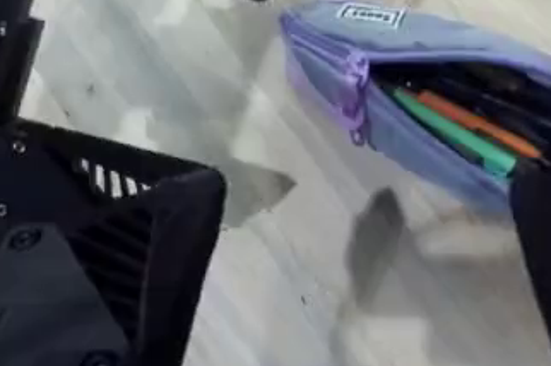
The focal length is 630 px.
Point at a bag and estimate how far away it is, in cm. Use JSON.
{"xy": [387, 64], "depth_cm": 35.1}
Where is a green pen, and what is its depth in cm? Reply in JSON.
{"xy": [498, 159], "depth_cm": 37.0}
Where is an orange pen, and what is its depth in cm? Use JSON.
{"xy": [452, 110], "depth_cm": 38.3}
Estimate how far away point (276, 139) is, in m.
0.446
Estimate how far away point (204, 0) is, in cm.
46.7
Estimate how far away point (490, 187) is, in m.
0.322
